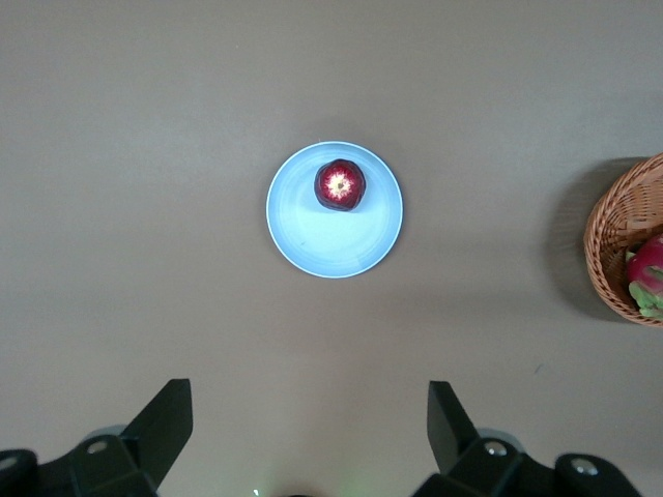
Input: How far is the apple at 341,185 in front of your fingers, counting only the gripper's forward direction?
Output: ~0.369m
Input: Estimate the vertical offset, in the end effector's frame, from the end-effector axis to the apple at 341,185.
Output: Up: 0.117m
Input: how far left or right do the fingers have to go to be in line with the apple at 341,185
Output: Right: 0.018m
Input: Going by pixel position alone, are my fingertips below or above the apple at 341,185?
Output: Below
